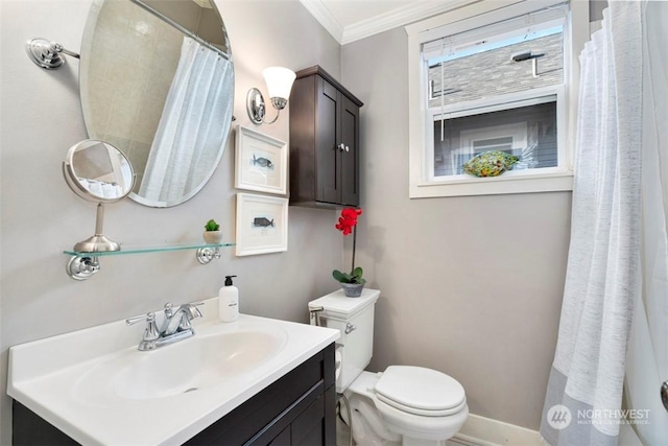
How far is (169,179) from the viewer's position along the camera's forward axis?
0.99 meters

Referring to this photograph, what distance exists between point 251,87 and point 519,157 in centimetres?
148

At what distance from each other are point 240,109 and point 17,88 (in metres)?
0.69

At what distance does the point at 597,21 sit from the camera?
1.48 meters

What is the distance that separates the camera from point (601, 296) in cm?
117

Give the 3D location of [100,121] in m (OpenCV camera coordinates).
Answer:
(-0.65, -0.28, 0.83)

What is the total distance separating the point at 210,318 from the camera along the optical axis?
109 centimetres

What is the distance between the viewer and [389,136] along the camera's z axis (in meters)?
1.95

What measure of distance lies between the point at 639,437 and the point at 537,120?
1467 mm

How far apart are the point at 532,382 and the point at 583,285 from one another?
0.60 meters

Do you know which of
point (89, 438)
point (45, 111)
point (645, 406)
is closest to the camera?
point (89, 438)

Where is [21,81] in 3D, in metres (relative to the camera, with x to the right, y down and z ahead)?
(-0.72, -0.33, 0.69)

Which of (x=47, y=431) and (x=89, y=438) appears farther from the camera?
(x=47, y=431)

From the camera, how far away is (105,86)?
2.75 feet

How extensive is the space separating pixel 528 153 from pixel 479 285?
2.60 ft

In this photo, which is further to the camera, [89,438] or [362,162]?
[362,162]

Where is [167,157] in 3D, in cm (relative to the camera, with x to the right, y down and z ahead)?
(-56, -22, 100)

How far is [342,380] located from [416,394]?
350mm

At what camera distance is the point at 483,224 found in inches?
66.2

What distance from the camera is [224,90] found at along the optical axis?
1.17m

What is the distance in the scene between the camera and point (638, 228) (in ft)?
3.33

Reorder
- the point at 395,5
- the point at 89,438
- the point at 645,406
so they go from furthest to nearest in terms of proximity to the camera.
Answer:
the point at 395,5 > the point at 645,406 > the point at 89,438

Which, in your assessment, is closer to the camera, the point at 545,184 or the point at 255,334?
the point at 255,334
